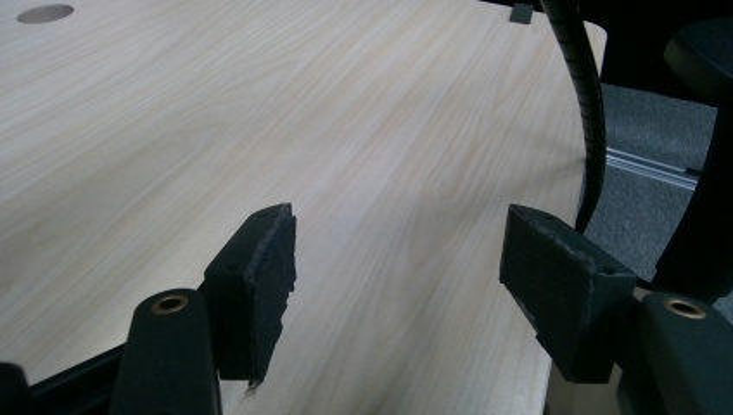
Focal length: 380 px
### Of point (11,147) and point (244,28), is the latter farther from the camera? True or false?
true

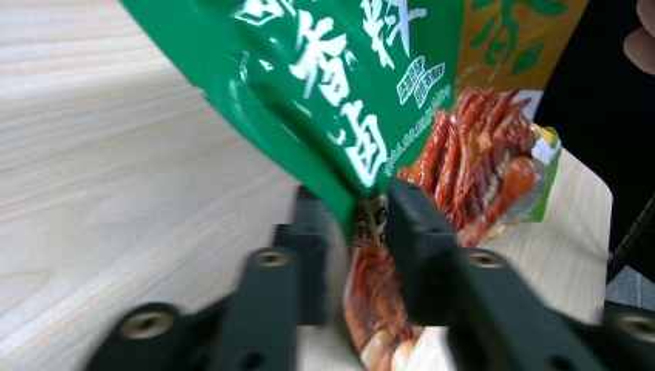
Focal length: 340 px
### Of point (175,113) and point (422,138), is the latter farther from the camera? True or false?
false

